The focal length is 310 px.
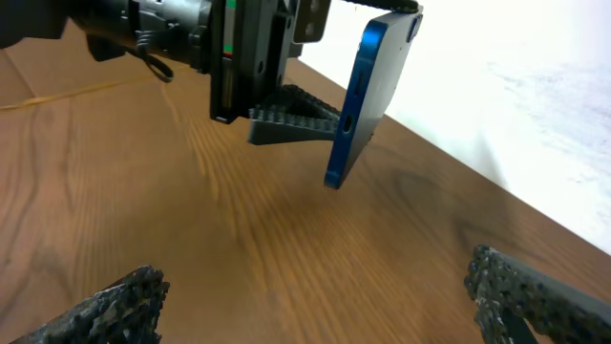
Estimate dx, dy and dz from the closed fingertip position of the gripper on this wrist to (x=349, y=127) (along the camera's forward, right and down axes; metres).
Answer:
(0.033, 0.020, -0.053)

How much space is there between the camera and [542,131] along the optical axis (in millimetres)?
358

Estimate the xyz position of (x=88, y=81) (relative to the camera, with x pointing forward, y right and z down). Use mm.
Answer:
(715, -499, -207)

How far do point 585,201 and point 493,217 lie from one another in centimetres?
9.2

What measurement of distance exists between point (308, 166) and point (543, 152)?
11.85 inches

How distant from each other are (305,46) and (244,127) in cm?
31.9

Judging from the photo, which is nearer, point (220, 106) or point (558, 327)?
point (558, 327)

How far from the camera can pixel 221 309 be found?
0.32m

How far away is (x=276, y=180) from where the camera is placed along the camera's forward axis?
46.1cm

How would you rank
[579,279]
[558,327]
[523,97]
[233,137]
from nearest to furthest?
[558,327] < [579,279] < [523,97] < [233,137]

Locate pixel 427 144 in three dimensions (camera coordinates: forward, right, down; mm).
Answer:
(511, 206, -43)

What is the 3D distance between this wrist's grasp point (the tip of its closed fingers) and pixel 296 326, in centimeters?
23.5

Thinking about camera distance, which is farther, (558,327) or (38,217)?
(38,217)

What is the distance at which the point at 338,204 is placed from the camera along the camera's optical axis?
1.372ft

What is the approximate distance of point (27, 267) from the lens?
1.190 feet

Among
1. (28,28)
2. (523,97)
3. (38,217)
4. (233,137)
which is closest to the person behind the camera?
(28,28)

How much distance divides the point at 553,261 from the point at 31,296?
57.2 centimetres

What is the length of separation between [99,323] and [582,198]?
1.495 ft

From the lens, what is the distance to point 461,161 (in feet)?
1.55

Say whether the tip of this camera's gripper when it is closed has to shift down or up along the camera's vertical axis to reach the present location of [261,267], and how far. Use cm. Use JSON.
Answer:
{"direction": "down", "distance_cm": 7.4}

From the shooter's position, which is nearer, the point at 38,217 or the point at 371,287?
the point at 371,287

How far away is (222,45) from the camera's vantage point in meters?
0.17

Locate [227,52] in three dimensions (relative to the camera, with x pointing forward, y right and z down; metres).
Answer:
(0.170, -0.041, -0.065)

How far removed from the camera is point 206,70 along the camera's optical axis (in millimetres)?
185

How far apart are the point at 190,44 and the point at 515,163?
0.41 metres

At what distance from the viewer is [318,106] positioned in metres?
0.22

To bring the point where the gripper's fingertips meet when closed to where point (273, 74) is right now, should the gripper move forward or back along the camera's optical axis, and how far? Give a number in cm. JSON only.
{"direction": "forward", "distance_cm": 12.0}
